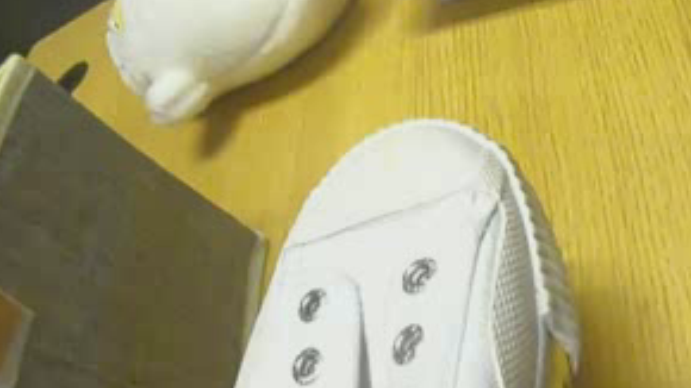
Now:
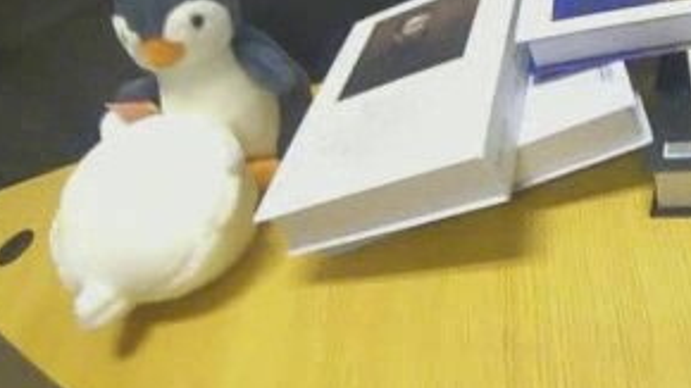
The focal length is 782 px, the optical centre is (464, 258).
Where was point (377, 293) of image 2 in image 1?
[514, 28]
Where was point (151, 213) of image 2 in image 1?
out of view
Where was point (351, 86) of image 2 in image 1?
out of view
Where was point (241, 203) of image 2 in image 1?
out of view
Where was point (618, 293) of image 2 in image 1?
out of view
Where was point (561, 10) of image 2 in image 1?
out of view
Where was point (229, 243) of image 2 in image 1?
out of view
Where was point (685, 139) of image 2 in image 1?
out of view
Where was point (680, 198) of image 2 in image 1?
out of view
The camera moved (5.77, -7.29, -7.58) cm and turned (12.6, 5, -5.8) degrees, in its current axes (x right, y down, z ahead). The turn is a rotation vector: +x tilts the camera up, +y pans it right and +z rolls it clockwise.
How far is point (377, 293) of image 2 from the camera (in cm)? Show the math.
In image 1: (514, 28)
Lens distortion: too large to triangulate
Depth by eye ~ 49.8 cm
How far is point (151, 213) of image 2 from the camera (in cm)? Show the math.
In image 1: out of view, so can't triangulate
Depth by eye ~ 51.6 cm
